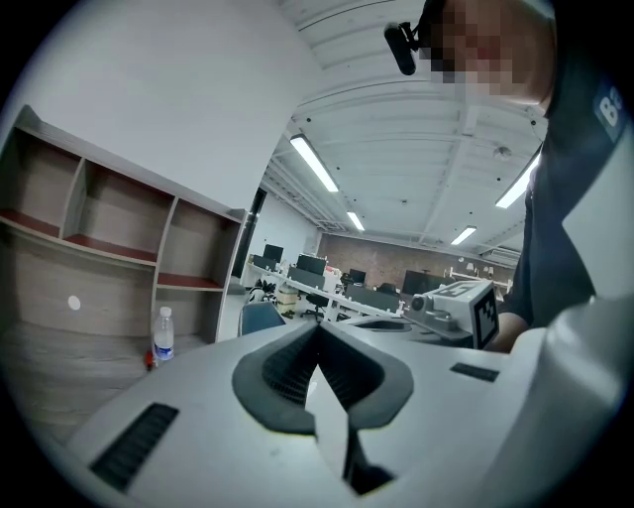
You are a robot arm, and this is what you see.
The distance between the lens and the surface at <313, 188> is 3.27 m.
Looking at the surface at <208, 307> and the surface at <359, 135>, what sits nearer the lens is the surface at <208, 307>.
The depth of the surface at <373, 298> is 2.14 m.
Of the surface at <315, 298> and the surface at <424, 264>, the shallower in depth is the surface at <315, 298>.
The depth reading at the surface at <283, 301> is 2.93 m.
